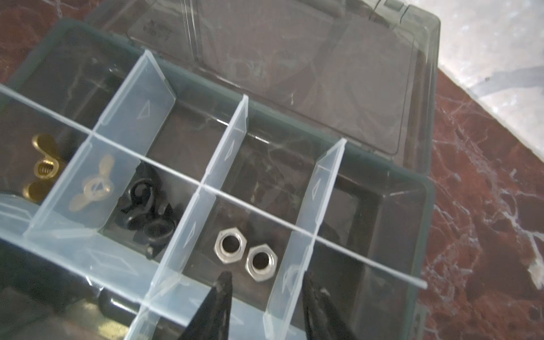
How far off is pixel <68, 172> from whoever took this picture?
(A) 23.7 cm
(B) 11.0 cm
(B) 11.0 cm

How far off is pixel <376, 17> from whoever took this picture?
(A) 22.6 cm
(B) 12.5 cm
(A) 22.6 cm

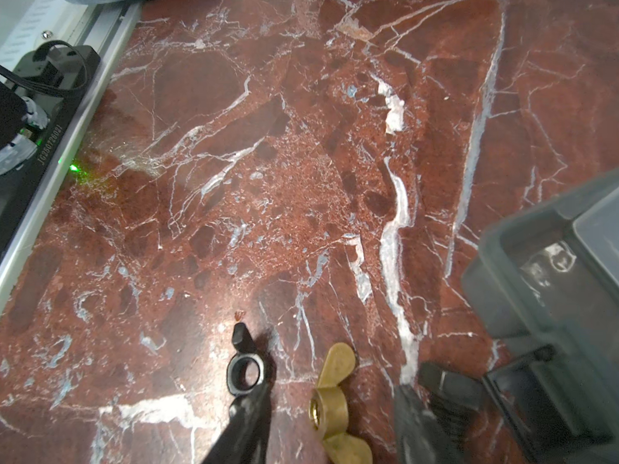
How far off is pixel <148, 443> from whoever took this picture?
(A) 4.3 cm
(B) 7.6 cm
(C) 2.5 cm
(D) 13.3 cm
(D) 13.3 cm

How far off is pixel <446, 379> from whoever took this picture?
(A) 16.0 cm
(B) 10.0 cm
(B) 10.0 cm

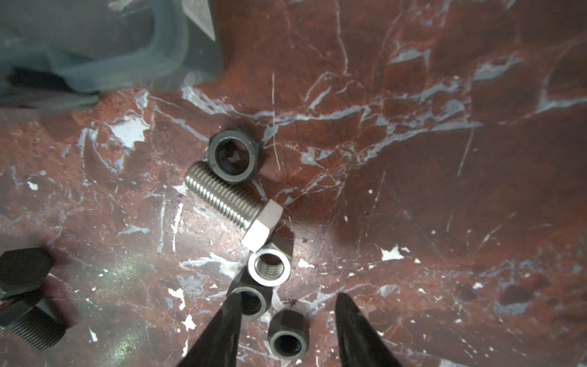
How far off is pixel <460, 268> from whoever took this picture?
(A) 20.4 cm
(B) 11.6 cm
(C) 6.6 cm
(B) 11.6 cm

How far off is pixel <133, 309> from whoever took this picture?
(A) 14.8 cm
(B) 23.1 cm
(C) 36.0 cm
(A) 14.8 cm

